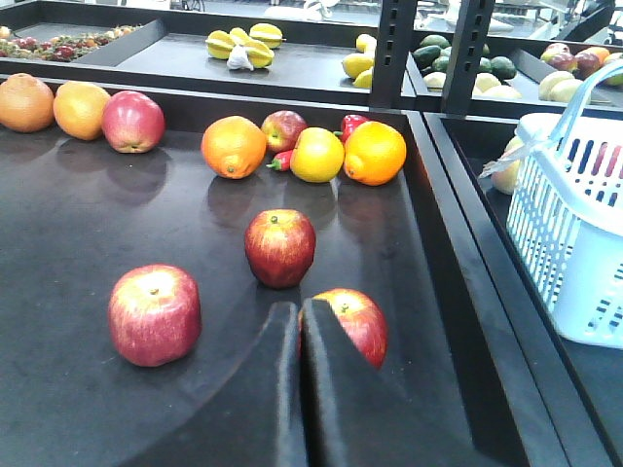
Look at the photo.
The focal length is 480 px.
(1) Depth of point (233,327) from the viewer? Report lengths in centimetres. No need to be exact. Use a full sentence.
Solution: In this image, the depth of point (233,327) is roughly 46 cm.
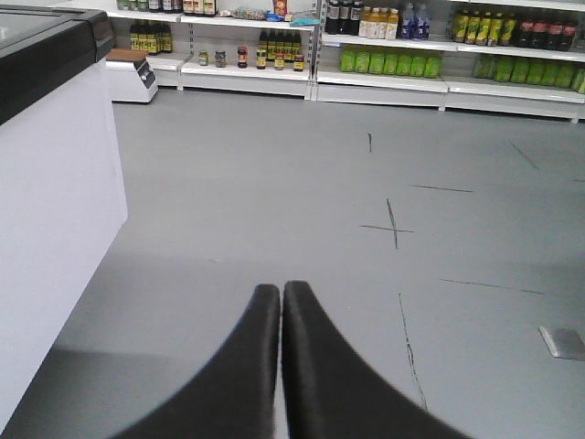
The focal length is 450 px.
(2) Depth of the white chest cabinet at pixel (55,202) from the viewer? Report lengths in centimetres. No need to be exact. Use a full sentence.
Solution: In this image, the depth of the white chest cabinet at pixel (55,202) is roughly 82 cm.
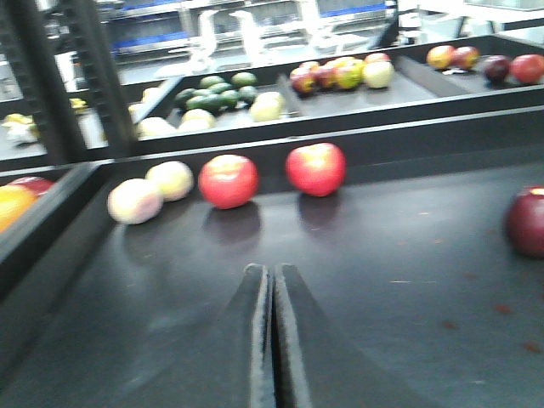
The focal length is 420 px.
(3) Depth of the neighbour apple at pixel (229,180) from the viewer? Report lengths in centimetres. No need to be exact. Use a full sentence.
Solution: In this image, the depth of the neighbour apple at pixel (229,180) is roughly 71 cm.
